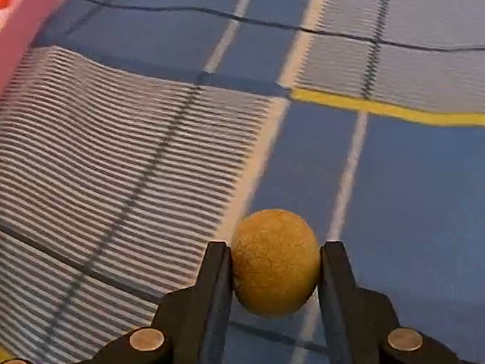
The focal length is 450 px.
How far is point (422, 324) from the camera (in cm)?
13.0
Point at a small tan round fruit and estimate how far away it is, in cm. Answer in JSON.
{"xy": [273, 245], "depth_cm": 11.0}
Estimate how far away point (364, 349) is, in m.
0.076
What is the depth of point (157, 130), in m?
0.194
